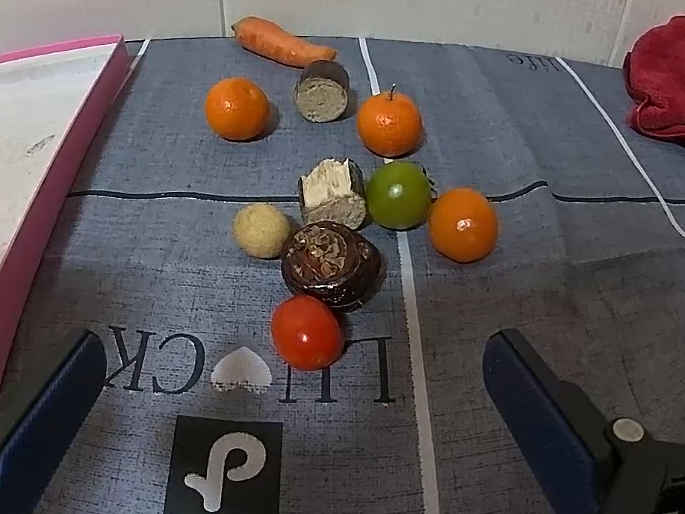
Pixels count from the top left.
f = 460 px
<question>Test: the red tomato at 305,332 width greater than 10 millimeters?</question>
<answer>yes</answer>
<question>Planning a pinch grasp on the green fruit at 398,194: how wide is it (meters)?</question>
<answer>0.03 meters</answer>
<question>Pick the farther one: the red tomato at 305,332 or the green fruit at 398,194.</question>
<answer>the green fruit</answer>
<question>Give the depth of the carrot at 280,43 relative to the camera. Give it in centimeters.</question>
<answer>35 centimeters</answer>
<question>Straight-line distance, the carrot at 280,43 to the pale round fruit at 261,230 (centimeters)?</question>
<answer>20 centimeters</answer>
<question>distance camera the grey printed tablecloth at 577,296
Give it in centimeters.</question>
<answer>19 centimeters</answer>
